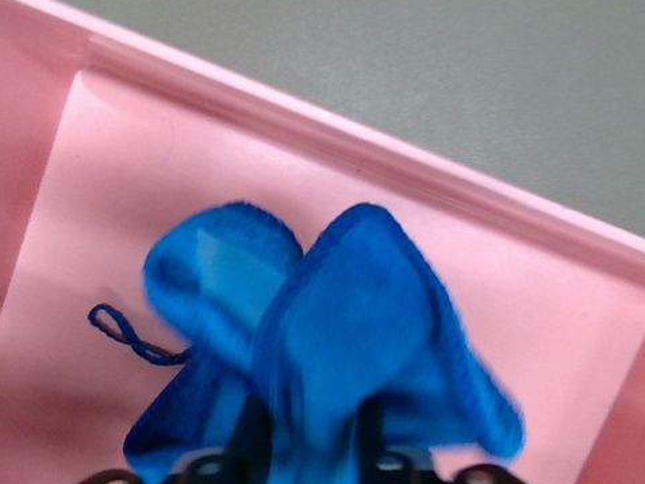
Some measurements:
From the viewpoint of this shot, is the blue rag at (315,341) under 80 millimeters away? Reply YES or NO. NO
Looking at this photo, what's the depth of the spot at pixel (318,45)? approximately 234 millimeters
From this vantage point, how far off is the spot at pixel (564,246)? approximately 241 millimeters
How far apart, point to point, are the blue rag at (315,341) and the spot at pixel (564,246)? approximately 149 millimeters
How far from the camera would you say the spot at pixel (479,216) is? approximately 242 millimeters
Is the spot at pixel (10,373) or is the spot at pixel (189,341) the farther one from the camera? the spot at pixel (10,373)
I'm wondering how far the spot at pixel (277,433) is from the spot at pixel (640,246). approximately 125 millimeters
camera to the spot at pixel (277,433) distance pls approximately 145 millimeters
